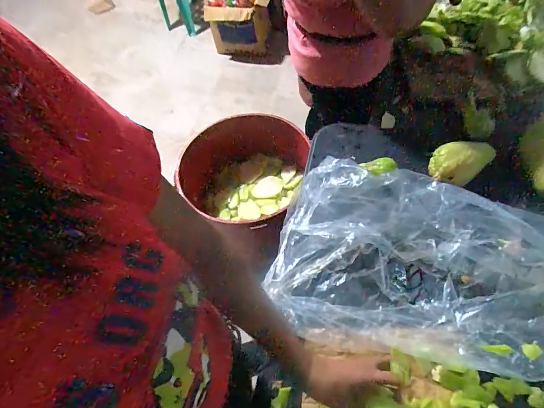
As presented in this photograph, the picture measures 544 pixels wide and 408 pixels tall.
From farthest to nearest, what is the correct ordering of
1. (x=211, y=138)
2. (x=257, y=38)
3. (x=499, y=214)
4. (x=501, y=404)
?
(x=257, y=38) → (x=211, y=138) → (x=499, y=214) → (x=501, y=404)

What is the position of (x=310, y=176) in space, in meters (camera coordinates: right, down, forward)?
(0.084, -0.061, 0.675)

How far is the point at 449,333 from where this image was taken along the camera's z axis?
503 millimetres

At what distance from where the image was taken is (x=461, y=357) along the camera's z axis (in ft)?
1.559

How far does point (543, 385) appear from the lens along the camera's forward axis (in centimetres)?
46.6

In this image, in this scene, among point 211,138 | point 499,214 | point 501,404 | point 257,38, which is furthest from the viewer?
point 257,38

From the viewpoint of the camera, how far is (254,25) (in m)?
2.132

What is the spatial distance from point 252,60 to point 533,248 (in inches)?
93.05

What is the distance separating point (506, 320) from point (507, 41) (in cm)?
91.1

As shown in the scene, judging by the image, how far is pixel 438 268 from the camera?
56.4cm

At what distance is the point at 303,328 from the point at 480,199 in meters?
0.413

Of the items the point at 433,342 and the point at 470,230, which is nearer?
the point at 433,342

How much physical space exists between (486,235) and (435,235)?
0.091 m

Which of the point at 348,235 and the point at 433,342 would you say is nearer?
the point at 433,342

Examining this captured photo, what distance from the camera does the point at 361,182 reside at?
58.8 cm

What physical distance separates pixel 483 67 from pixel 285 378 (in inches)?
40.85

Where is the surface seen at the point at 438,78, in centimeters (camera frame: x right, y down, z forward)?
(51.1, -38.8, 90.9)

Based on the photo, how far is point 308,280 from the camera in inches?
23.59

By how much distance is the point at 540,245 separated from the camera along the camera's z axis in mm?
526

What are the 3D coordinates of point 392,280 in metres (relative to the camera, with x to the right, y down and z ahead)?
(0.230, 0.146, 0.575)

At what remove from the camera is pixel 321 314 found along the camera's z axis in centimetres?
55.5

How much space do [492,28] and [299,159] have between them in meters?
0.772

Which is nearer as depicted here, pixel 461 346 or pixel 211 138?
pixel 461 346
